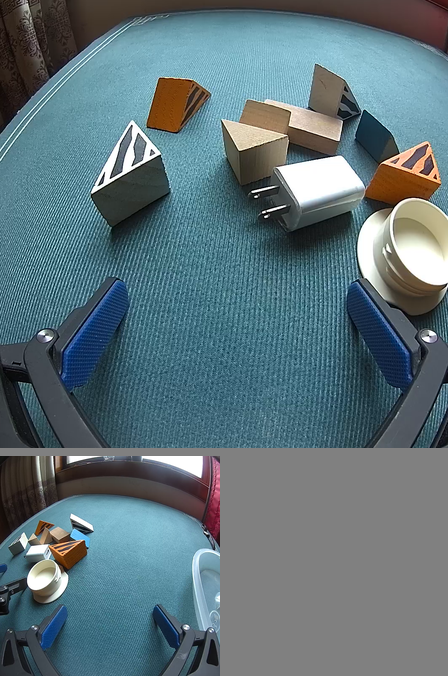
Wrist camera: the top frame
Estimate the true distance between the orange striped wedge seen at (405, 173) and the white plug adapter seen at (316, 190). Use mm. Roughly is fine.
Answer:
56
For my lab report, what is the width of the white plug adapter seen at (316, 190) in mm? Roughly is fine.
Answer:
31
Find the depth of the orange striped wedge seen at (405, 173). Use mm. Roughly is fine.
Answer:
120
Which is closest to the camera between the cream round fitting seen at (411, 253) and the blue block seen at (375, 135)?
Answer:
cream round fitting
